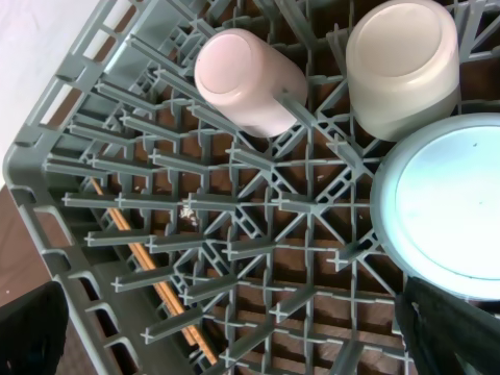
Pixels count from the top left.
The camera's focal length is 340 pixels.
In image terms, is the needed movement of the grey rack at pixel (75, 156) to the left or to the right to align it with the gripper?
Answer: right
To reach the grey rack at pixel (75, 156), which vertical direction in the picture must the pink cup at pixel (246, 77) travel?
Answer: down
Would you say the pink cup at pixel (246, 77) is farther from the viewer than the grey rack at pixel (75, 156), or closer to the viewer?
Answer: closer
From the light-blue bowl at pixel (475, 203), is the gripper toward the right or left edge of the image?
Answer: left
